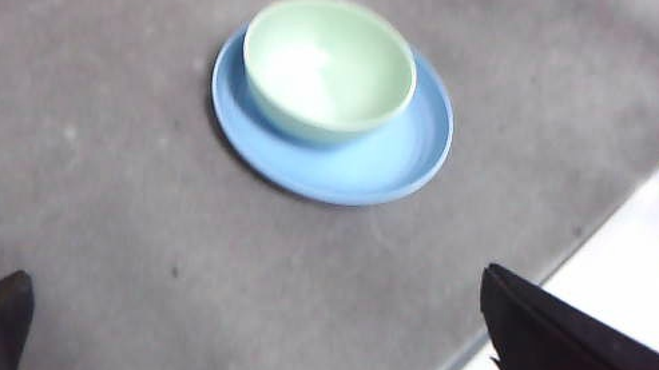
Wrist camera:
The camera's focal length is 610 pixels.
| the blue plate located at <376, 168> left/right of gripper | right |
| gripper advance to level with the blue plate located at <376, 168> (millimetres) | 338 |
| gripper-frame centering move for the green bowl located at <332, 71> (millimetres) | 63 right, 61 down |
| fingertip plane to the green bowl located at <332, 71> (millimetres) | 422 |
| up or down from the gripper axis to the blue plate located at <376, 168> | down |
